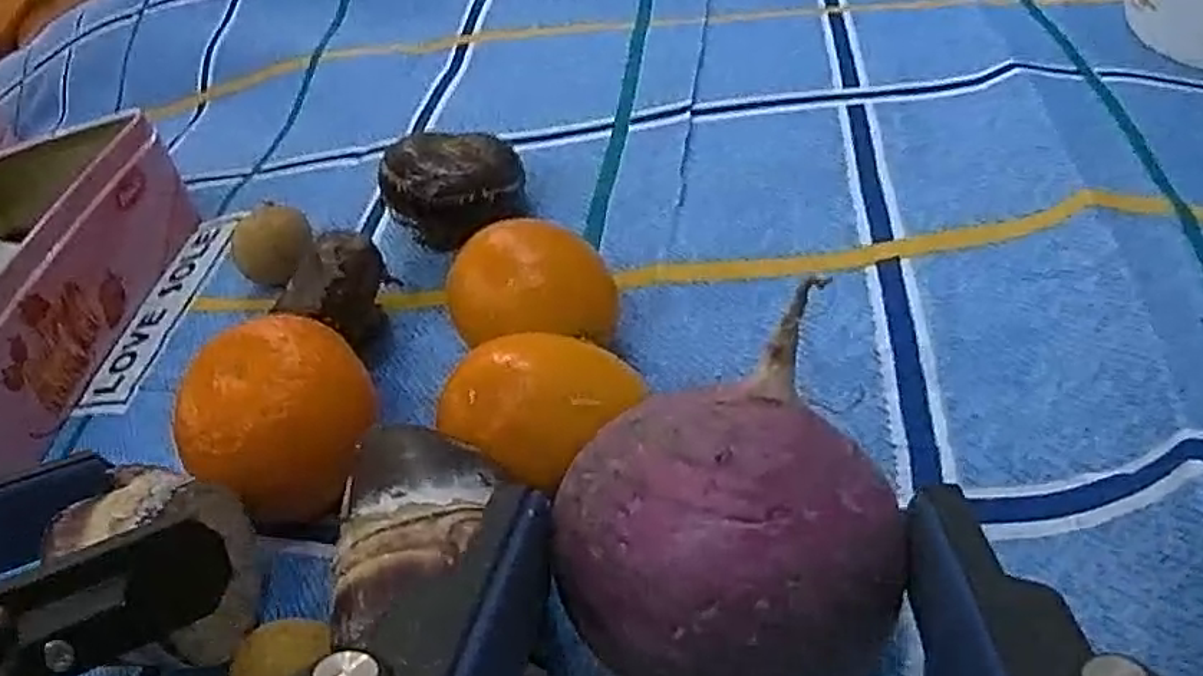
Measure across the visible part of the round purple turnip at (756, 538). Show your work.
Physical size ≈ 4.5 cm
Opposite edges: (566, 611), (893, 486)
Size in the image = √((893 − 566)² + (611 − 486)²) = 350 px
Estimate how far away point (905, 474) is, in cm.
15.7
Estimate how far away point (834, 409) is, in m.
0.174
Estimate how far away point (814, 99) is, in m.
0.273
